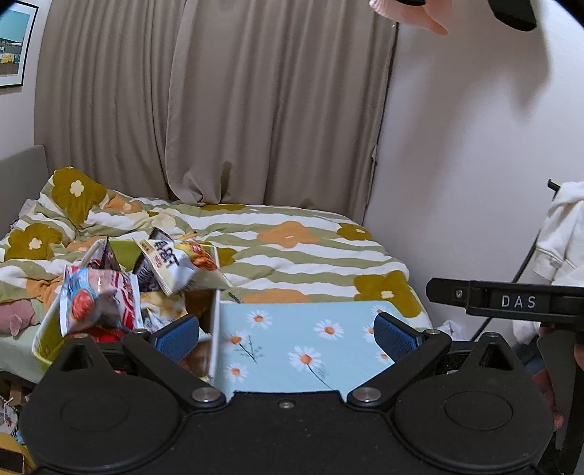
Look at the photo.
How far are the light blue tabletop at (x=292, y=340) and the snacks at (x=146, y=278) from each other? 28.1 centimeters
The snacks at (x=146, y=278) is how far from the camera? 37.6 centimeters
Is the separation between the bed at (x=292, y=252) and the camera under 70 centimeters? No
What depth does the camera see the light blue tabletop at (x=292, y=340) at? 48.9 centimeters
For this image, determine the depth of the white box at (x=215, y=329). 32.9 centimeters
